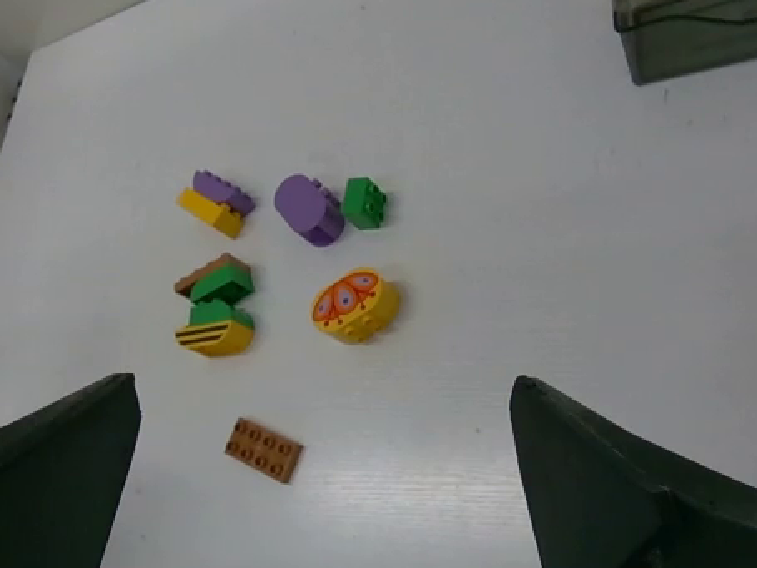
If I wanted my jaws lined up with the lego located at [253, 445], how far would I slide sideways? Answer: left: 2.7 inches
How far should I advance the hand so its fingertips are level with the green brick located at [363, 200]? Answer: 12.4 inches
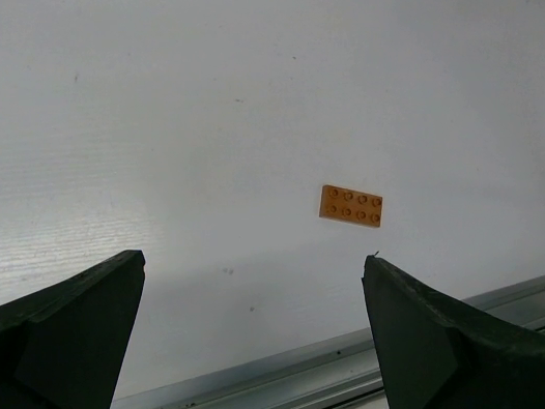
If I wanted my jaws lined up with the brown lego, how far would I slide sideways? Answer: right: 3.2 inches
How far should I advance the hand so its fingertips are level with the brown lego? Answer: 7.2 inches
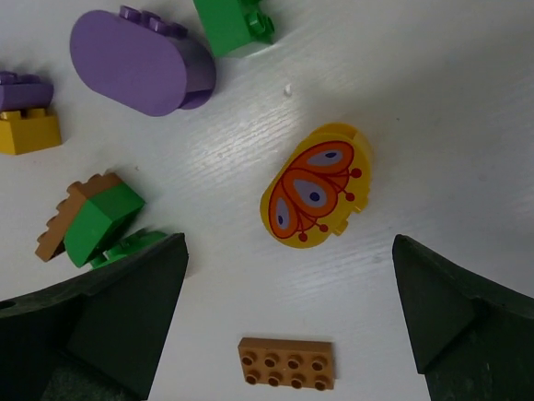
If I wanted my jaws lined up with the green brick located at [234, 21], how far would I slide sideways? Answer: left: 0.9 inches
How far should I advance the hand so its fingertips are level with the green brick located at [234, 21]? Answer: 2.9 inches
